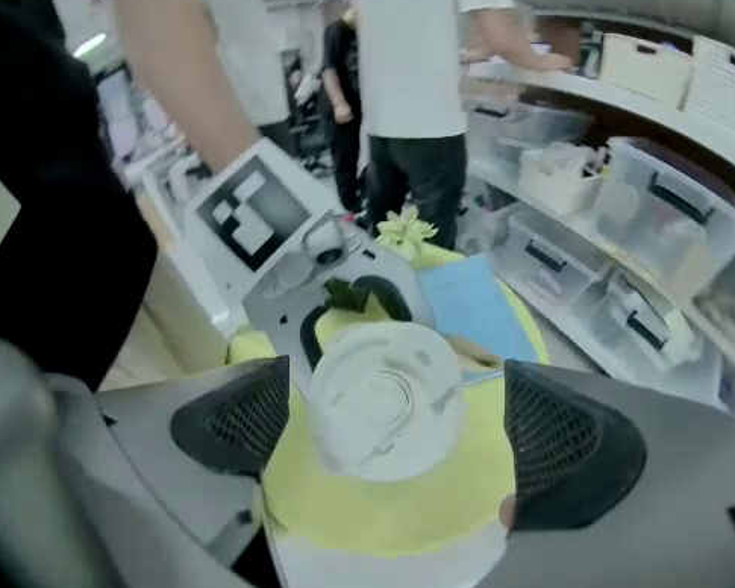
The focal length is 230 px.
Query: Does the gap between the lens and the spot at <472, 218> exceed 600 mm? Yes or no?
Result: Yes
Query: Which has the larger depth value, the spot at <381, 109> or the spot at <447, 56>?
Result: spot at <381, 109>
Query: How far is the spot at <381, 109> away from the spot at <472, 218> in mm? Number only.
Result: 663
